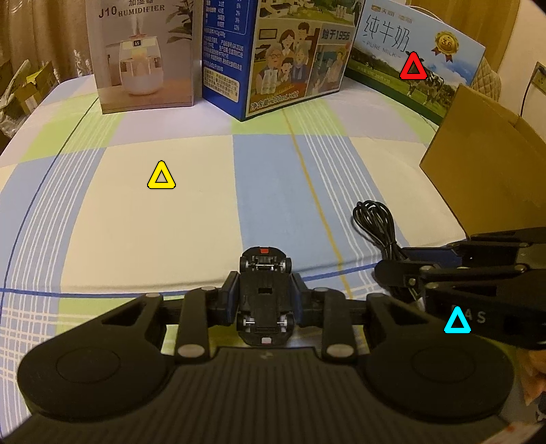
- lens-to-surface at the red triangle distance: 14 inches.
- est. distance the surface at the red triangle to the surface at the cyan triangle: 18 inches.
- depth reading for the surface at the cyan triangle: 4 inches.
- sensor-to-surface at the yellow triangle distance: 9 inches.
